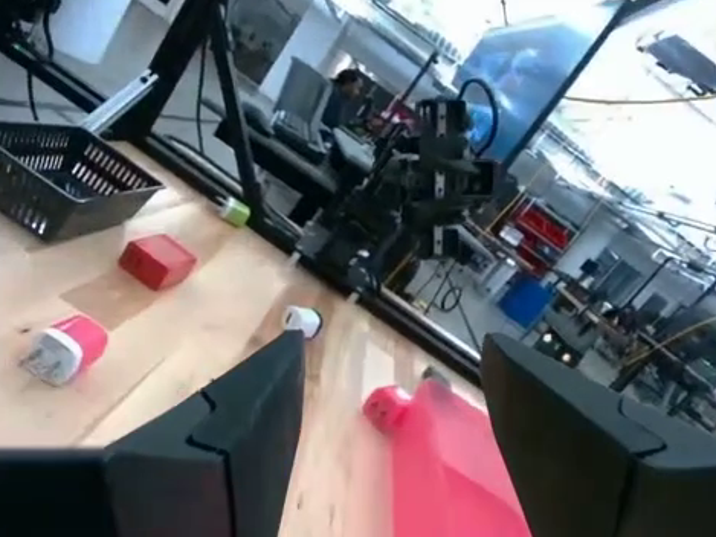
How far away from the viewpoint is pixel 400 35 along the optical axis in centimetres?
461.6

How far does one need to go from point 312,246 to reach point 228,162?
8.57 inches

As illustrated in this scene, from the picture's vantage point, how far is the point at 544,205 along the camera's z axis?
187.08 inches

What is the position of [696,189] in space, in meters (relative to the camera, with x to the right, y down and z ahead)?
(2.794, -0.648, 4.107)

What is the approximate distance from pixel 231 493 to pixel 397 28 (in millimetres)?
5117

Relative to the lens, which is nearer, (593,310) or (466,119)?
(466,119)

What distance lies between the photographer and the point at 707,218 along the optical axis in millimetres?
4084

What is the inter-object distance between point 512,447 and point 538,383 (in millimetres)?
17

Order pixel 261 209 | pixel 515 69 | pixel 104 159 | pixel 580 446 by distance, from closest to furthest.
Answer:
pixel 580 446
pixel 104 159
pixel 261 209
pixel 515 69

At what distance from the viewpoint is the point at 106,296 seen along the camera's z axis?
0.399 metres

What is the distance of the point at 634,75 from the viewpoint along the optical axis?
3.833 m

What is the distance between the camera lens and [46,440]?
0.263 m

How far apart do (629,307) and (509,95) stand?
4.115 meters

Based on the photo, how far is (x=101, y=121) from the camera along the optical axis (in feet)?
2.142

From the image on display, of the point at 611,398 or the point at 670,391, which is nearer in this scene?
the point at 611,398

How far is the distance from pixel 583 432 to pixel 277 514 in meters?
0.051

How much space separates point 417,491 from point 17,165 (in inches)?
15.75

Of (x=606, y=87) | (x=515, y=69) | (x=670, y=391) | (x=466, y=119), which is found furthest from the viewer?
(x=670, y=391)

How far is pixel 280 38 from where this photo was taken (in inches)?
191.12

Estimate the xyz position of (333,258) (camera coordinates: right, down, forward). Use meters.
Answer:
(-0.038, -0.015, 0.769)

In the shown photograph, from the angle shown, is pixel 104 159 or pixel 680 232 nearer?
pixel 104 159

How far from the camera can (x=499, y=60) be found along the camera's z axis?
135.1cm

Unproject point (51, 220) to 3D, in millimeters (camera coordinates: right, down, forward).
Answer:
(-249, -39, 395)
